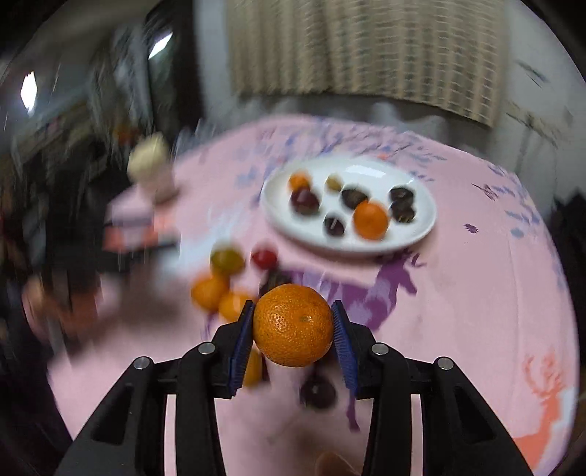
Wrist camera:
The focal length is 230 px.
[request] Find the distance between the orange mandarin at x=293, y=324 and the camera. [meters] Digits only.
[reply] 0.103
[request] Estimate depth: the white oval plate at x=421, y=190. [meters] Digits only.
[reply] 0.310
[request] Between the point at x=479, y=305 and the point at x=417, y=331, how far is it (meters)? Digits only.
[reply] 0.093
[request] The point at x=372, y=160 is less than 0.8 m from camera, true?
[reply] yep
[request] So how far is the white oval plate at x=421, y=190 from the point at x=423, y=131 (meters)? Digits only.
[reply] 0.827
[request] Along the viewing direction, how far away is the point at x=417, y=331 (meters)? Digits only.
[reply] 0.183
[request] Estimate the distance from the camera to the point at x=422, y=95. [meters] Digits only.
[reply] 0.691
